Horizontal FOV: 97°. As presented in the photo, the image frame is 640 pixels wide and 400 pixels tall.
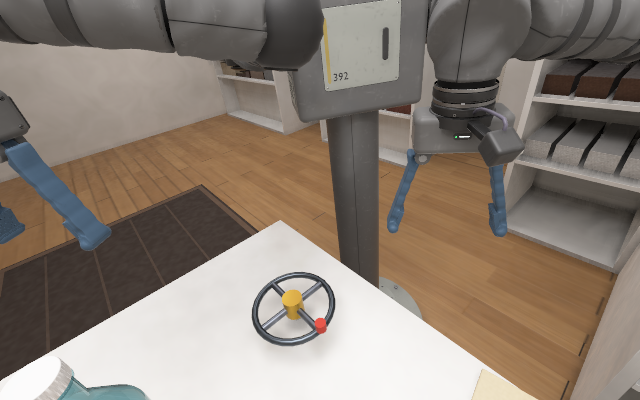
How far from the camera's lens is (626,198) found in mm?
1717

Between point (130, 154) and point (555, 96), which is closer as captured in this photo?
point (555, 96)

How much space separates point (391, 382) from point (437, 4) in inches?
19.67

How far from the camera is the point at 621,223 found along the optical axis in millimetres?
1668

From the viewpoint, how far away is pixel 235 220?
2155 millimetres

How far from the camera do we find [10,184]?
3.307 m

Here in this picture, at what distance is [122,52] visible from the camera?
3702 millimetres

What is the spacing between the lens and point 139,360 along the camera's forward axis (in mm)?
526

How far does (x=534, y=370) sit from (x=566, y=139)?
1.114 metres

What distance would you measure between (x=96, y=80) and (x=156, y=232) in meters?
2.807

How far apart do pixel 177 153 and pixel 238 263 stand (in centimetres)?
330.2

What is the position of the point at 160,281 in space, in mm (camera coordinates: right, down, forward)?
(-958, 490, 1720)

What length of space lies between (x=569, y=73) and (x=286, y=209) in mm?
1803

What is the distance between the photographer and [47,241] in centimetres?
224.3

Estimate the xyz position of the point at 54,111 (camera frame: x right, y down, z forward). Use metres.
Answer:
(-3.226, -1.075, 3.479)

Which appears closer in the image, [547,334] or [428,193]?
[547,334]

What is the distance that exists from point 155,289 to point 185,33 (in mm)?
1779

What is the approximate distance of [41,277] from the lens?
1873 mm

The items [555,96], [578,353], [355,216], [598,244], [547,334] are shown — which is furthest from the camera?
[598,244]

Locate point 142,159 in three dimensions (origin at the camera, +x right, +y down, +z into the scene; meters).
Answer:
(-2.165, -0.494, 3.493)

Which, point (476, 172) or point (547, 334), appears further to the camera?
point (476, 172)

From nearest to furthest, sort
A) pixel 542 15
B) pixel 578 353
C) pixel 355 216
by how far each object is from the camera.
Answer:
1. pixel 542 15
2. pixel 355 216
3. pixel 578 353

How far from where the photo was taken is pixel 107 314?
1.559 m
